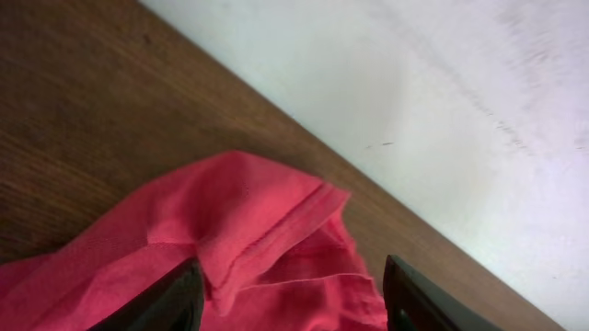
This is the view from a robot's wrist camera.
1. The red cloth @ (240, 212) — depth (centimetres)?
12.5 cm
2. From the wrist camera, does the red cloth show up left or right of the gripper?
Left
